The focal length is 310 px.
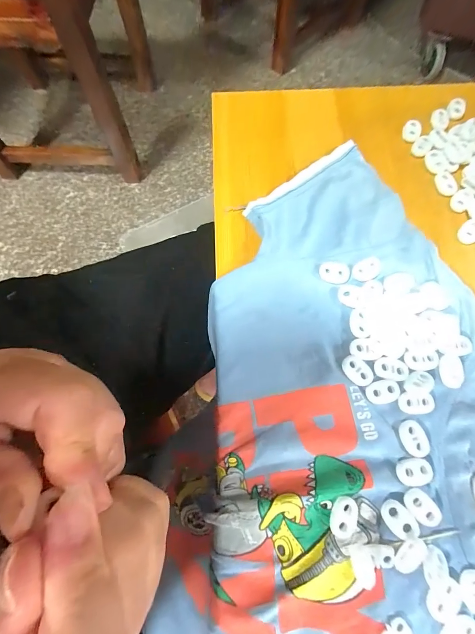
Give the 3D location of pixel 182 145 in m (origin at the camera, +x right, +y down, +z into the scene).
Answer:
(-0.173, -0.534, 0.978)

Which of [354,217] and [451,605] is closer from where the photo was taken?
[451,605]

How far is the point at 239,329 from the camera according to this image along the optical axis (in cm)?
22.9

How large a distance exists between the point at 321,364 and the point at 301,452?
0.059 m

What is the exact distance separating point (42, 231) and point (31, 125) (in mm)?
405

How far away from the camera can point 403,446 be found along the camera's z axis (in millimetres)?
202

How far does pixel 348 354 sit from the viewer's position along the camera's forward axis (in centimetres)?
21.9

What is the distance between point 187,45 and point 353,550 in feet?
4.558

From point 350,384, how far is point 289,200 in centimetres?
15.3

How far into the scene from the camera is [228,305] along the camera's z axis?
234 mm

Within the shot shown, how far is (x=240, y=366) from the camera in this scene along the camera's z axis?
0.723ft

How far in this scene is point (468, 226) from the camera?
0.829 feet

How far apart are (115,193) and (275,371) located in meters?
0.882

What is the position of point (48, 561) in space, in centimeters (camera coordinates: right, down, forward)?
(-5.2, 6.7, 8.6)

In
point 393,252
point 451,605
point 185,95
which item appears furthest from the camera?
point 185,95

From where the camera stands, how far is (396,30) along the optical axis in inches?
44.85

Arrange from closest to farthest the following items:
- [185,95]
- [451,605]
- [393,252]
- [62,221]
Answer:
[451,605] < [393,252] < [62,221] < [185,95]

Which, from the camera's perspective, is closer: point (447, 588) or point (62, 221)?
point (447, 588)

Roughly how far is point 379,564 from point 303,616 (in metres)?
0.052

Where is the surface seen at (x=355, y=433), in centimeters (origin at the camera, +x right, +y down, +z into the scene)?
(7.7, 7.6, 20.4)

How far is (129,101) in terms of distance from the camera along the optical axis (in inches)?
40.98

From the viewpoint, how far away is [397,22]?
1.119 meters
